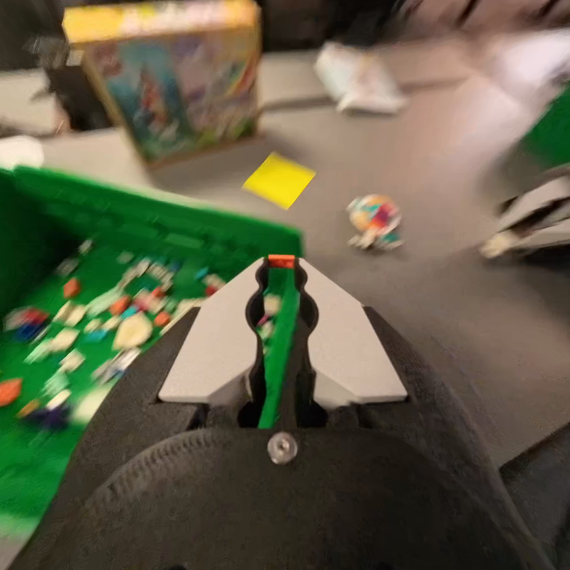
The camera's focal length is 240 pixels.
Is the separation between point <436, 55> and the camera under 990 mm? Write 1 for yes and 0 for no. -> 1
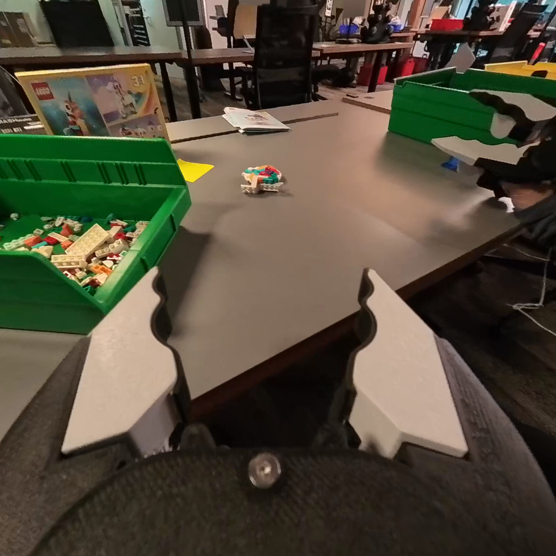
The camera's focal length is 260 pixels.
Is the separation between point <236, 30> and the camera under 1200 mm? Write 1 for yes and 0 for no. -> 0
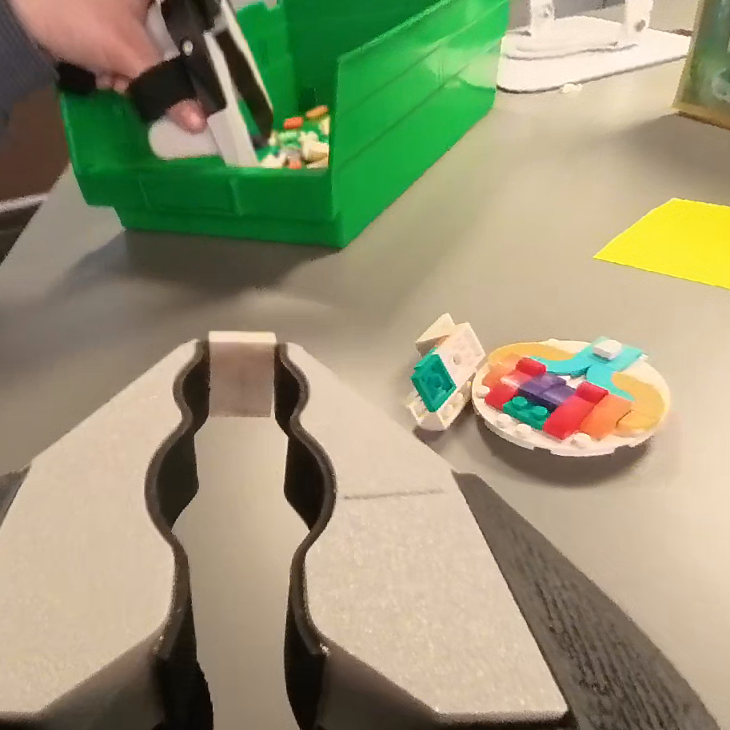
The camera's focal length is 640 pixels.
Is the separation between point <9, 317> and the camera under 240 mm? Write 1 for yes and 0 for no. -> 0
